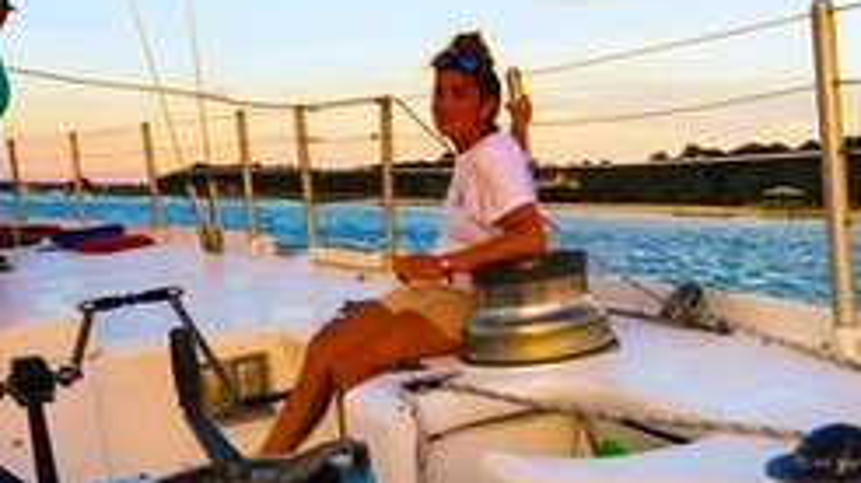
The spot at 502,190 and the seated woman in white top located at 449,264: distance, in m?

0.19

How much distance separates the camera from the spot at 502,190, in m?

3.15

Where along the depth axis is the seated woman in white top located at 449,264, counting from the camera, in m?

3.16

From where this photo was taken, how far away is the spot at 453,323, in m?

3.20

